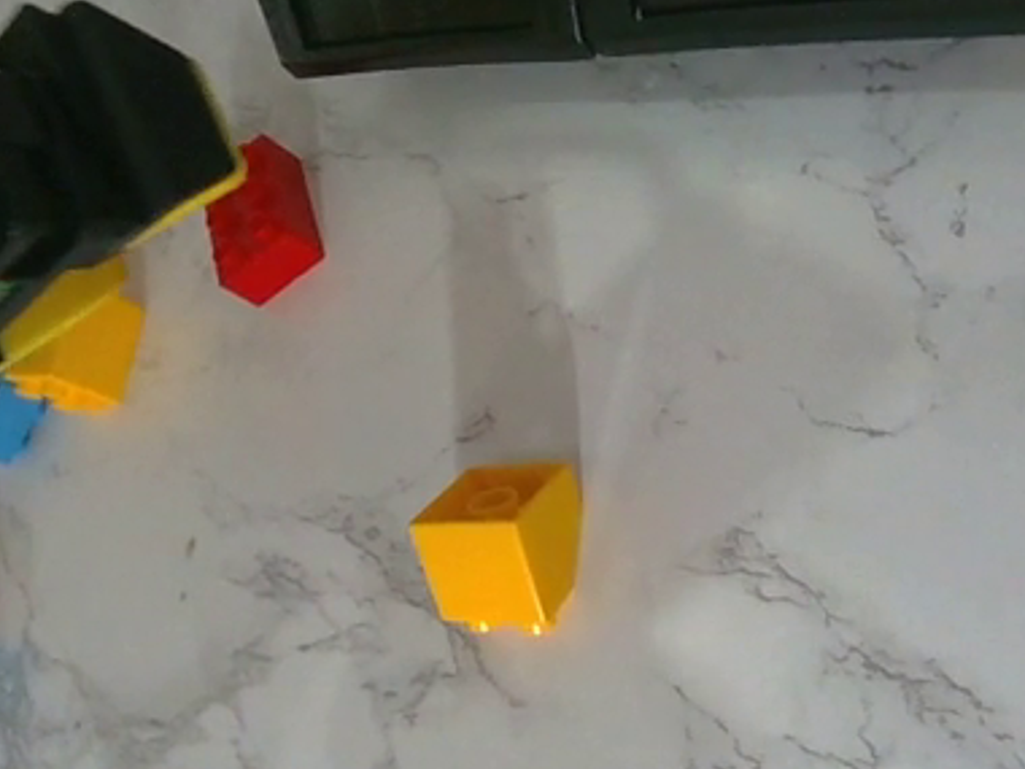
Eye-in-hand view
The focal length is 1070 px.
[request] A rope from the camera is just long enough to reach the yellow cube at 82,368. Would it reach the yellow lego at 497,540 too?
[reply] yes
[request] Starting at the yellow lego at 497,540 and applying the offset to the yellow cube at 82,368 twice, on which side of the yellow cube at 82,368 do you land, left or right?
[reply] left
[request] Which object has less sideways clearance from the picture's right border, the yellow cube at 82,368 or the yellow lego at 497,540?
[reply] the yellow lego
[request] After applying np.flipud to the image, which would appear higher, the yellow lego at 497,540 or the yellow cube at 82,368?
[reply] the yellow lego
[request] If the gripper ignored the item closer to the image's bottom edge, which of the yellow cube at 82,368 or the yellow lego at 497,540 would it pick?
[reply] the yellow cube
